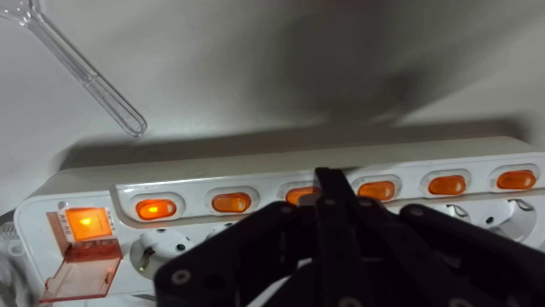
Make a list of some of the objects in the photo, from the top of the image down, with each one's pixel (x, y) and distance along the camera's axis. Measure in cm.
clear plastic spoon: [27, 13], 16.3 cm
white power strip: [155, 212], 17.4 cm

